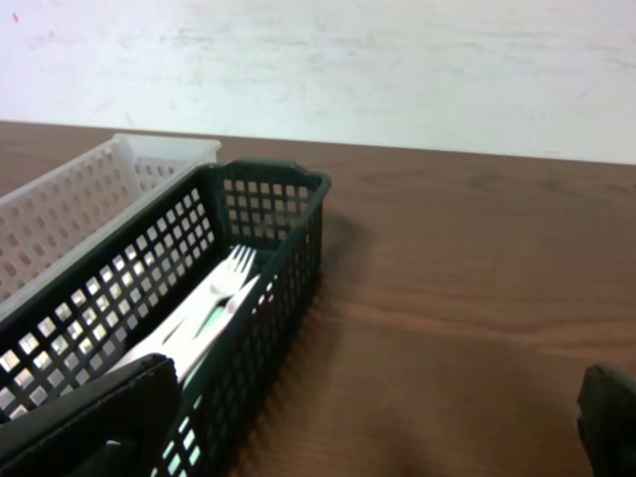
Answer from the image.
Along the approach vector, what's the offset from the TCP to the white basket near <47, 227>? The white basket near <47, 227> is 26.3 cm ahead.
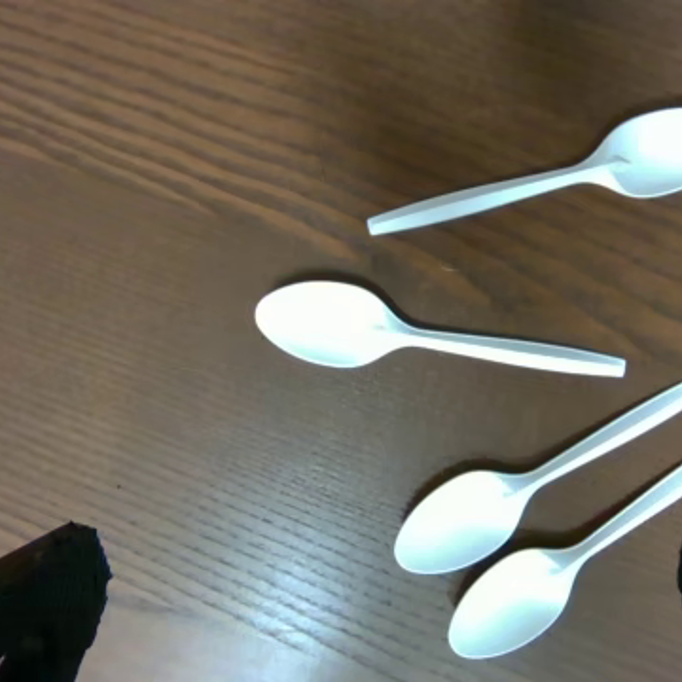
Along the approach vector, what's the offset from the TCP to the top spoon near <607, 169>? The top spoon near <607, 169> is 21.5 cm ahead.
